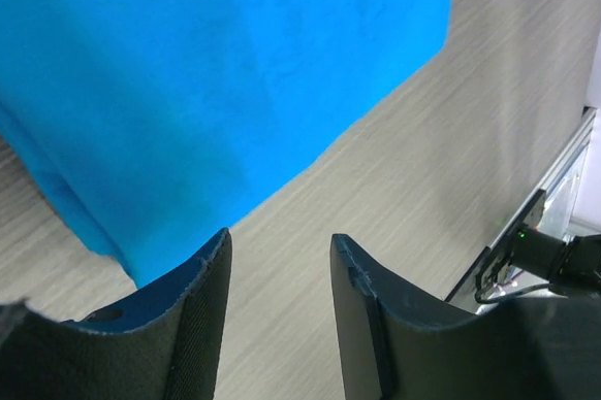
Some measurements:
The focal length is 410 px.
fingertip distance (the blue cloth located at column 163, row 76) (inches) = 3
